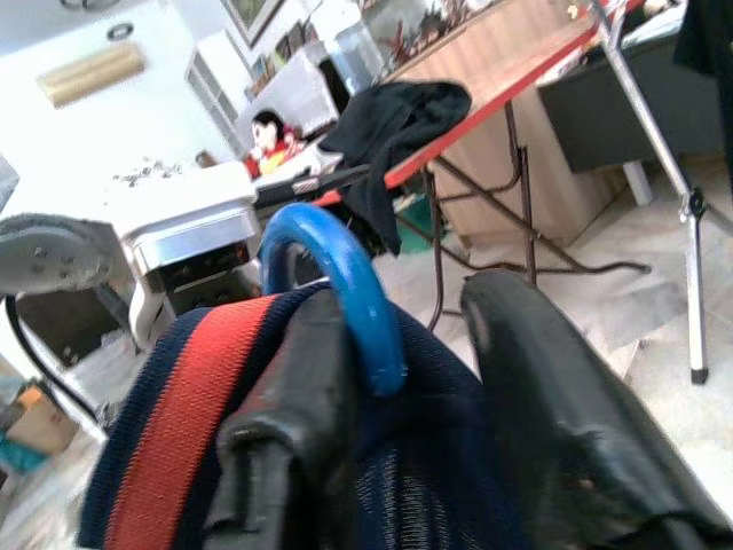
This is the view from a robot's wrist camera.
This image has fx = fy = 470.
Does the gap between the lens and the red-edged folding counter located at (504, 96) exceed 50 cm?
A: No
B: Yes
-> B
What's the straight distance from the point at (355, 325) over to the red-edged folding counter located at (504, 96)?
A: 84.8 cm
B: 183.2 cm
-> A
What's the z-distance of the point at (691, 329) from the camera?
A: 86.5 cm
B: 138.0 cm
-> A
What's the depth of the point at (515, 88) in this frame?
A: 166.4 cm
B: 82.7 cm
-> B
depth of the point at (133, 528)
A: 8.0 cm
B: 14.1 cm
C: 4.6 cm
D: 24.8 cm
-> A
